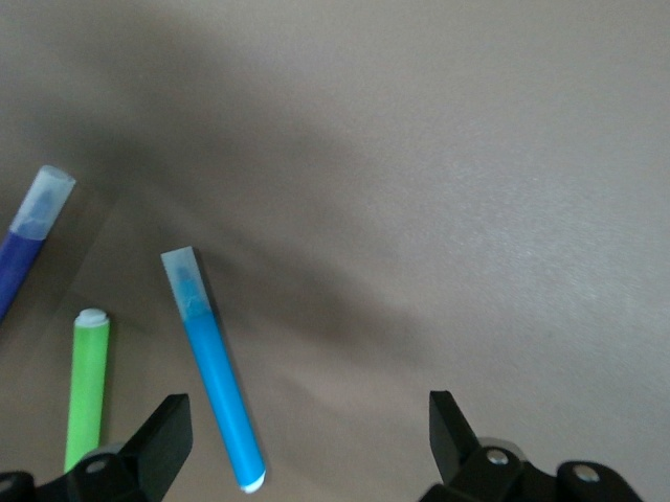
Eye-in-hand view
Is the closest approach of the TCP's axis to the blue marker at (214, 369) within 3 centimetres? nope
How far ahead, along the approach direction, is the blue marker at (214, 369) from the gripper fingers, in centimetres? 4 centimetres along the approach axis.
